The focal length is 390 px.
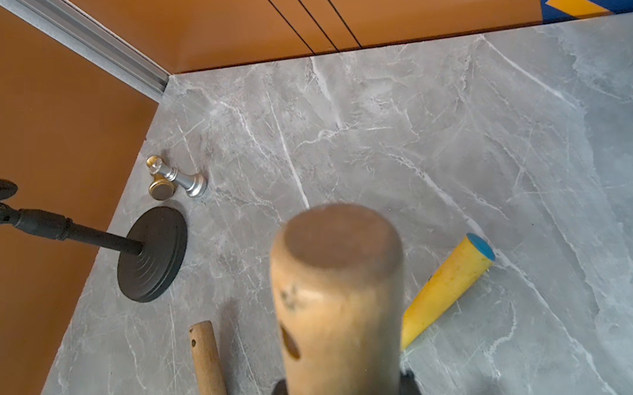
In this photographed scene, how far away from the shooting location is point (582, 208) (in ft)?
0.88

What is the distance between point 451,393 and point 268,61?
458 millimetres

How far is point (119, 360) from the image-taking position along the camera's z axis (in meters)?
0.51

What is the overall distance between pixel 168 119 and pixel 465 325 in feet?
1.71

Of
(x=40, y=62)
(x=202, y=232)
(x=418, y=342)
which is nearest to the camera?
(x=418, y=342)

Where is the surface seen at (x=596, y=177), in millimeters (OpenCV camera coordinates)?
(205, -14, 270)

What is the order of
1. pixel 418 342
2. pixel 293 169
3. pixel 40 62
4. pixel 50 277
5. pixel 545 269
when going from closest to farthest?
pixel 545 269 → pixel 418 342 → pixel 293 169 → pixel 40 62 → pixel 50 277

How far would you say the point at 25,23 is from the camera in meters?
0.57

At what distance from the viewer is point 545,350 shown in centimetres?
25.9

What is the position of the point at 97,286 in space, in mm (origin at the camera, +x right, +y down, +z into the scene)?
(-303, 113, 586)

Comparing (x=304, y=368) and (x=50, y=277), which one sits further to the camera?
(x=50, y=277)

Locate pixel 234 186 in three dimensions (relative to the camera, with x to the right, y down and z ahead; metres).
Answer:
(-0.097, -0.014, 0.491)

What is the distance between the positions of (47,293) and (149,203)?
0.21 meters

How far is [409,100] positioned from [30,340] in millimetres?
626

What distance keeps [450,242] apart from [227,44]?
41.0 centimetres

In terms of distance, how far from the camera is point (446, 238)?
1.054 feet

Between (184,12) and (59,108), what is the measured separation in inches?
9.88

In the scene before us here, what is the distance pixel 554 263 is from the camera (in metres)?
0.27

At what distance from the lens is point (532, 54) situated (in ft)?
1.07

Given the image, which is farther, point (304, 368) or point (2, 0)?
point (2, 0)

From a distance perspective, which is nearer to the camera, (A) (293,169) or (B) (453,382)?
(B) (453,382)

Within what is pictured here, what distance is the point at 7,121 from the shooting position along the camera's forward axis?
570 millimetres

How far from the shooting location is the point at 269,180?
0.46m
